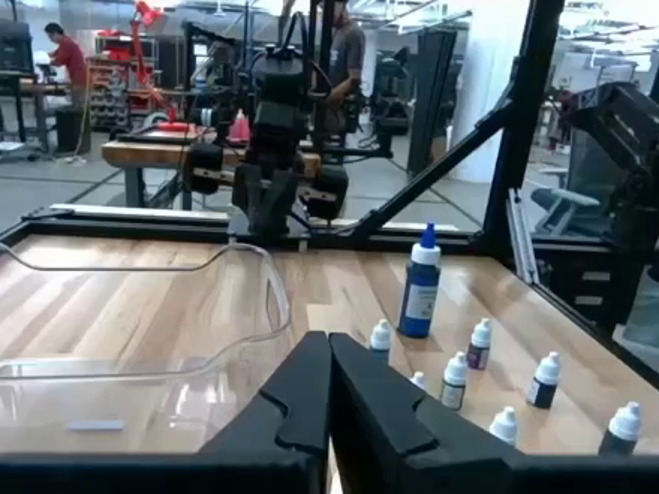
the blue-topped bottle sideways distance from gripper: 11cm to the right.
end effector approach offset of the blue-topped bottle: 33cm.
